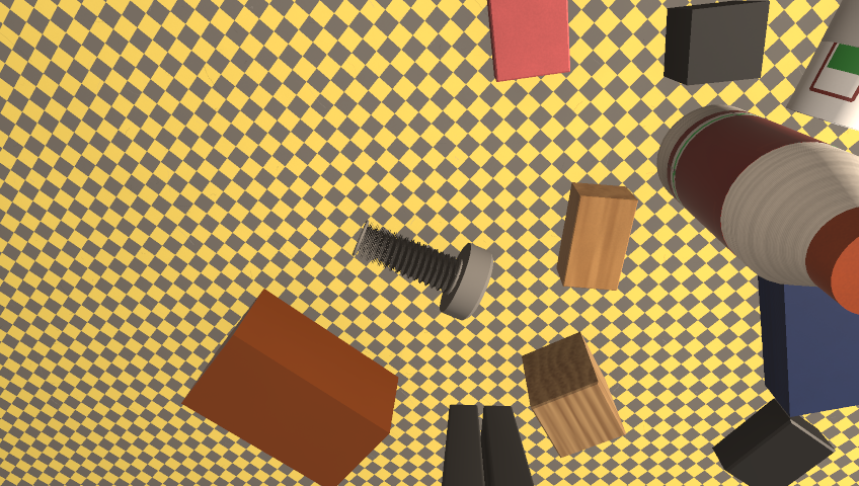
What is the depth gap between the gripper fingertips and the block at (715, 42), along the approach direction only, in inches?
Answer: 6.4
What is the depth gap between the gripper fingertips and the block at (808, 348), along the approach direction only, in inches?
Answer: 6.1
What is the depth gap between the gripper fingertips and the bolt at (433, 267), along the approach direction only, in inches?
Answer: 6.5
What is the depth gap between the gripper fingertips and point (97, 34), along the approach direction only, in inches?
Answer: 7.9
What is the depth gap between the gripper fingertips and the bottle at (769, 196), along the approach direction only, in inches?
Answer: 3.8
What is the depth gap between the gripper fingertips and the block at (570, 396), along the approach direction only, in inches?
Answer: 5.5
